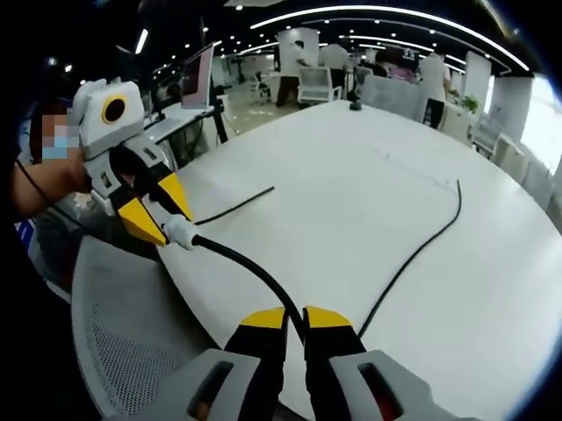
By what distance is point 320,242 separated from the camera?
30.1 centimetres

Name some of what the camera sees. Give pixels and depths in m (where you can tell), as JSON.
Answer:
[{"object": "gland", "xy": [179, 233], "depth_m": 0.111}, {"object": "cable", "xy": [258, 268]}]

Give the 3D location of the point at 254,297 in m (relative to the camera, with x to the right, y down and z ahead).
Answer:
(-0.049, 0.115, 0.246)

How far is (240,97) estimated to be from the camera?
13.804 feet

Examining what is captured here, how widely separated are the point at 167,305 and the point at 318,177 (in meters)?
0.407

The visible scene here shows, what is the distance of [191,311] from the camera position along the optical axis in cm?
24.3

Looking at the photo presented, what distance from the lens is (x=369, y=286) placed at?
9.43 inches

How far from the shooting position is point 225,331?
0.211m

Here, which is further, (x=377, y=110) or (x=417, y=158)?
(x=377, y=110)

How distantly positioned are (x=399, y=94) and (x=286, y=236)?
119.5cm

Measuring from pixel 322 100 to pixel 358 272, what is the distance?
2.468 m

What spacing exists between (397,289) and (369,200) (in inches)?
7.66

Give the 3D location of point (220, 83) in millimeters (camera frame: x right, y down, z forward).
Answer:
(-1976, -3915, 4124)

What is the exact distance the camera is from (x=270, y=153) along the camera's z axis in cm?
52.6

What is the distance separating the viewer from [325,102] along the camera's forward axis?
6.891 ft

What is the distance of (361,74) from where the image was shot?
6.191 feet

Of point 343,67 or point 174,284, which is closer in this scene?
point 174,284
